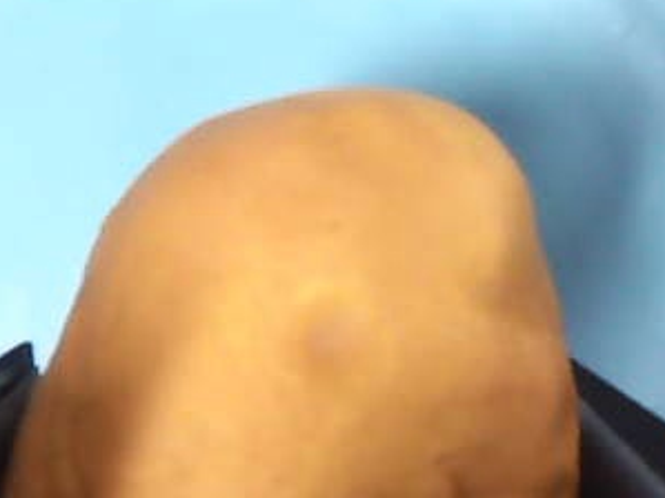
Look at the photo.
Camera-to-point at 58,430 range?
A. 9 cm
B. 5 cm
A
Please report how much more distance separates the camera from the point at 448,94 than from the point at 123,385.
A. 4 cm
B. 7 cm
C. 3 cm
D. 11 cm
B
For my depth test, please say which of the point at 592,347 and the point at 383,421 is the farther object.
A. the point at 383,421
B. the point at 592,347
B
